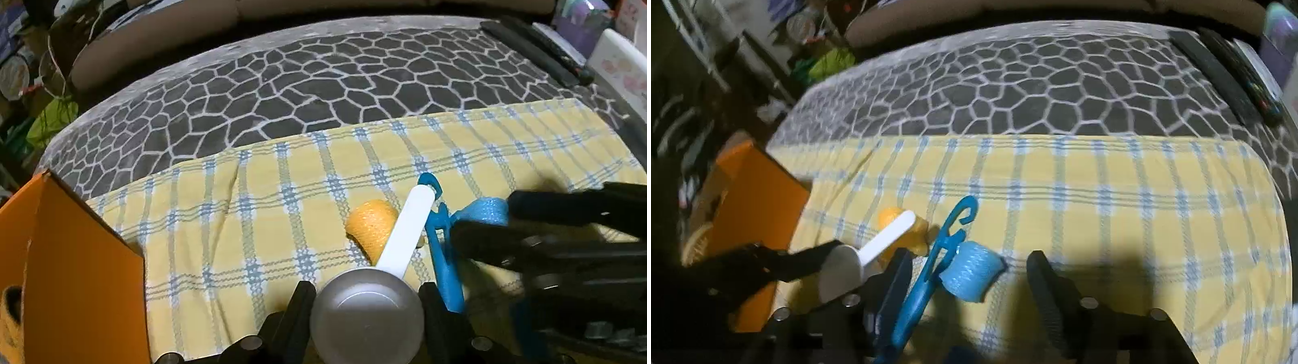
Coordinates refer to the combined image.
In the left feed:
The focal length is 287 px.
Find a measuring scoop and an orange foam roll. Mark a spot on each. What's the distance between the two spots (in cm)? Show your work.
Measuring scoop: at (367, 330), depth ≈ 10.0 cm
Orange foam roll: at (371, 226), depth ≈ 13.7 cm
Gap in the image plane ≈ 3.8 cm
Depth gap = 13.7 - 10.0 = 3.7 cm
Distance = √(gap in the image plane² + depth gap²) = √(3.8² + 3.7²) = 5.3 cm
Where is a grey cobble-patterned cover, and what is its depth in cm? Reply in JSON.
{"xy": [322, 80], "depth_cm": 23.3}
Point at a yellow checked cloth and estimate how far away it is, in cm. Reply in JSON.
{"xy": [239, 242], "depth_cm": 14.8}
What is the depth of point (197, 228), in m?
0.15
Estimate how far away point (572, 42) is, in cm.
32.6
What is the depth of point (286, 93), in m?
0.22
